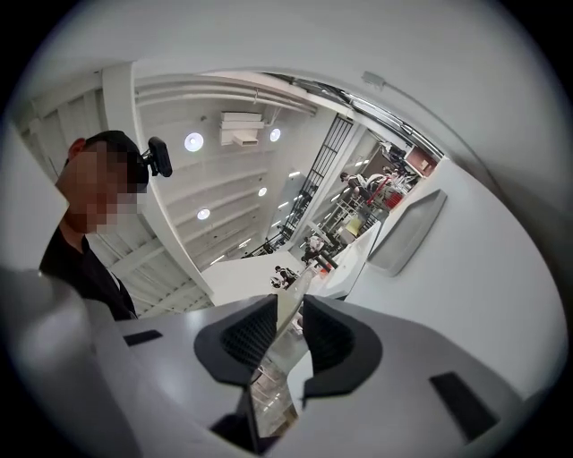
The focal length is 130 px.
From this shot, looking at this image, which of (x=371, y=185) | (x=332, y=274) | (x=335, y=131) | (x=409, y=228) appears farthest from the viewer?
(x=335, y=131)

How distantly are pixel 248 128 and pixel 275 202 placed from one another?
3901mm

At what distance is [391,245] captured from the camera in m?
0.516

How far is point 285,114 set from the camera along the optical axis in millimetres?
4602

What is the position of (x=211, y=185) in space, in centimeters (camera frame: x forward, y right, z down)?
(471.0, -299.7, -169.3)

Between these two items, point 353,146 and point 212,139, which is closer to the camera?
point 212,139

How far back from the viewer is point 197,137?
298.8 centimetres

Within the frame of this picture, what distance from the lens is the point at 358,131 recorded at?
13.943 ft

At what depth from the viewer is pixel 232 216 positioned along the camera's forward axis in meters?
6.622

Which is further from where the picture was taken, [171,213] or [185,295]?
[171,213]

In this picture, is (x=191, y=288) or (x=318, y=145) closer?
(x=191, y=288)

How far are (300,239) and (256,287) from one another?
3778 millimetres

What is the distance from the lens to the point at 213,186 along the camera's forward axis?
479.1cm

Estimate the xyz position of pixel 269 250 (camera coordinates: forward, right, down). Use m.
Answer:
(7.674, -1.148, 1.203)

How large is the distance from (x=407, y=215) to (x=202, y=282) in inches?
157.58

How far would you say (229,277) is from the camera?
4.595 metres

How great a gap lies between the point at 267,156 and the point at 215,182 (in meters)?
2.604

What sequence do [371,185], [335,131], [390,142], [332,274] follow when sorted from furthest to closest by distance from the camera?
[335,131], [390,142], [371,185], [332,274]

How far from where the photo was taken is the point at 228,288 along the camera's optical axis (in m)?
4.284

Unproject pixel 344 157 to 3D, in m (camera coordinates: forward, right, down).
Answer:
(5.007, 2.284, -2.957)

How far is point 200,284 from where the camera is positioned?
2.946 m

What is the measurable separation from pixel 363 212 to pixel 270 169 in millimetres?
4963

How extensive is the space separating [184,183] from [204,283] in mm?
3323
